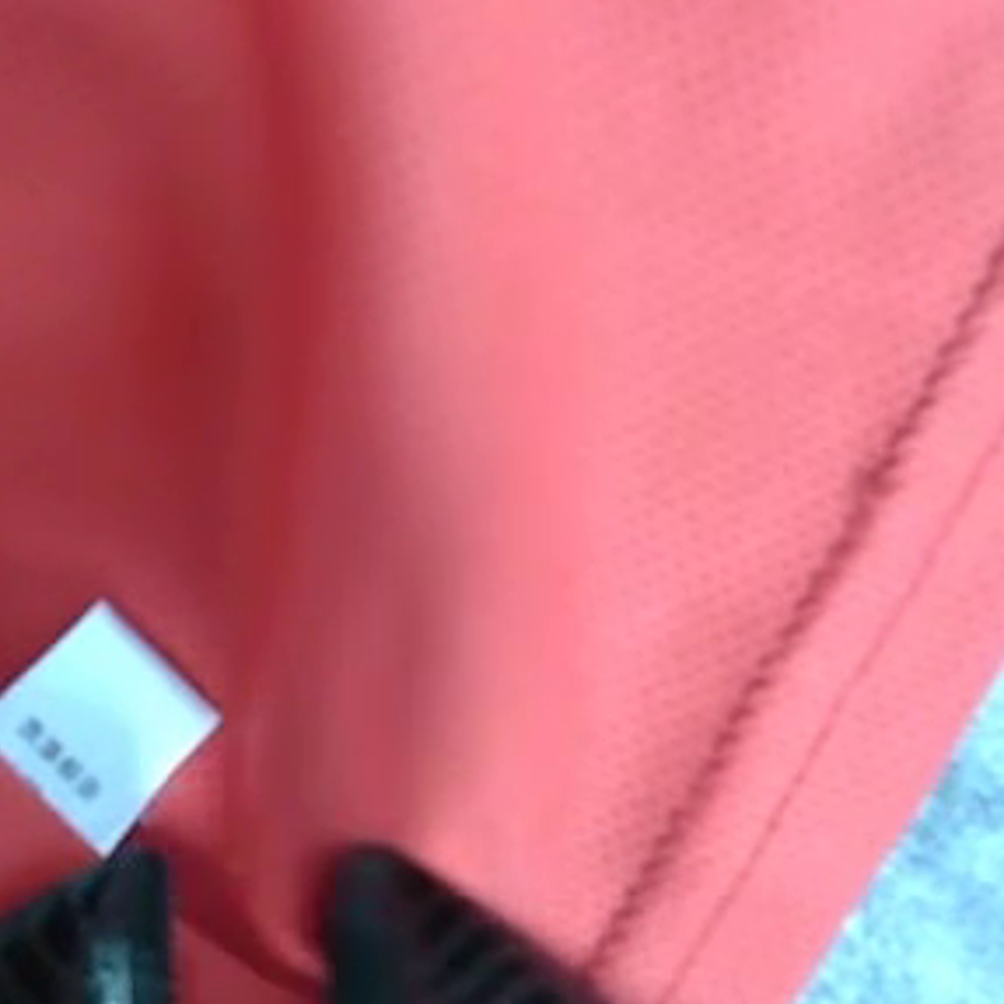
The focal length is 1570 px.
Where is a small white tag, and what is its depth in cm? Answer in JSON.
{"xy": [99, 722], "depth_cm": 12.8}
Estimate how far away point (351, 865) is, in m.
0.125
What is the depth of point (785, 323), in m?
0.123
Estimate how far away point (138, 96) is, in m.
0.119
